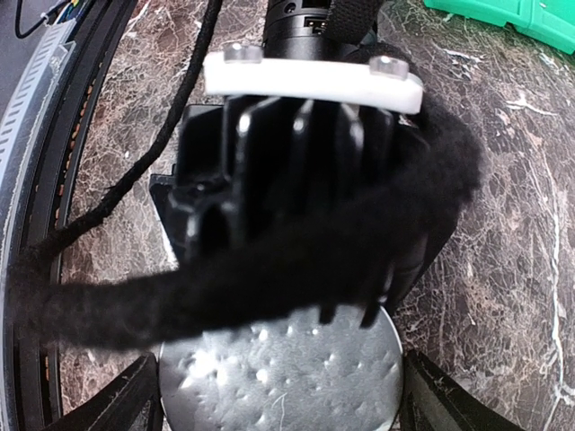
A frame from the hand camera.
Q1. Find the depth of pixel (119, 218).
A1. 0.176 meters

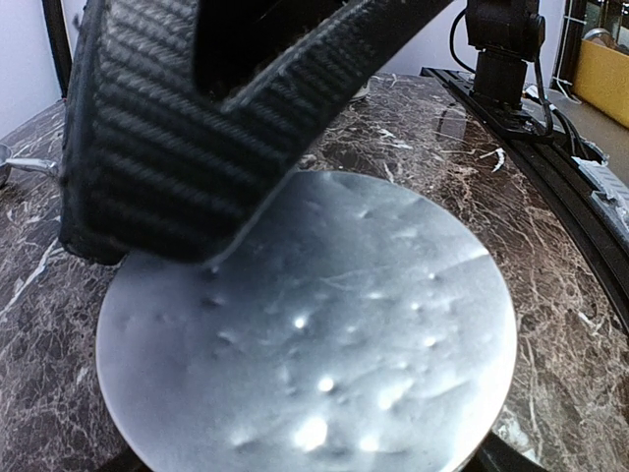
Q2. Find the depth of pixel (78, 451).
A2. 0.086 meters

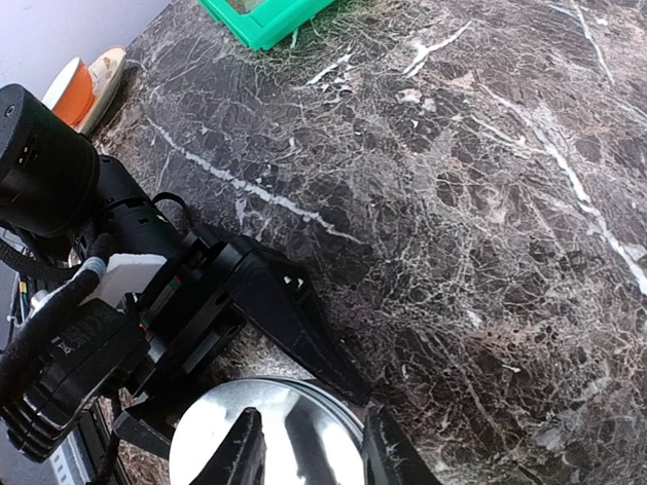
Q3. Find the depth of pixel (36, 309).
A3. 0.070 meters

